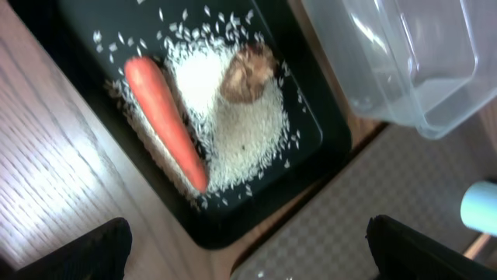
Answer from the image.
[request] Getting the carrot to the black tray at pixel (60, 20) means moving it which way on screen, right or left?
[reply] left
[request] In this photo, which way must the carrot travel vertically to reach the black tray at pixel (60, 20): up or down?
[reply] up
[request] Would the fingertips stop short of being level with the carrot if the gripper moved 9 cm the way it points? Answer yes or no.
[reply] yes
